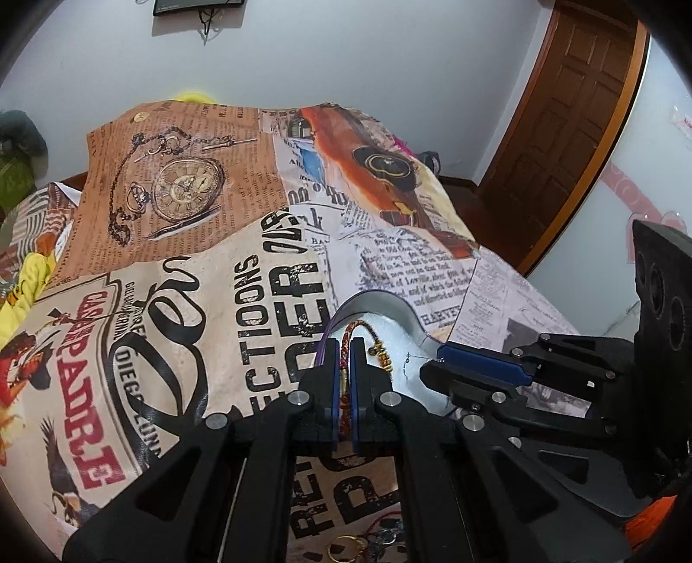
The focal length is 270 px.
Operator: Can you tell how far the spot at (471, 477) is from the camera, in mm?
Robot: I'd say 50 mm.
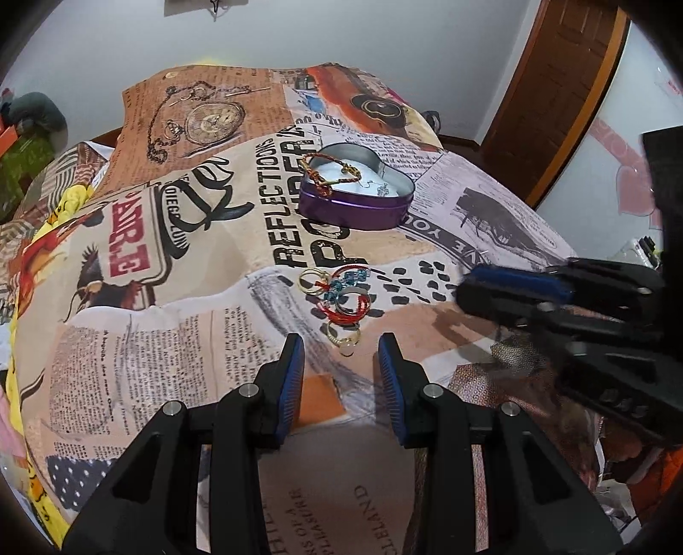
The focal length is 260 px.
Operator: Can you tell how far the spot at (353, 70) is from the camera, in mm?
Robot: I'd say 630 mm.
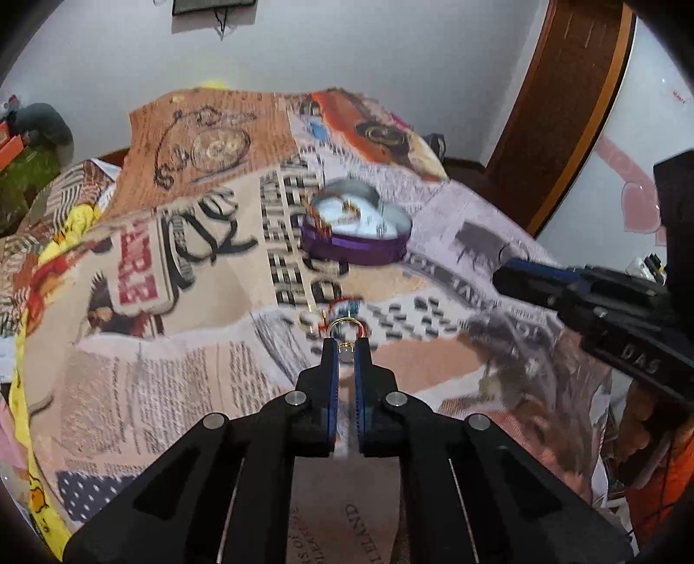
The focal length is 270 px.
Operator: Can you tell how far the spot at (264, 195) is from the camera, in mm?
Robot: I'd say 272 mm.
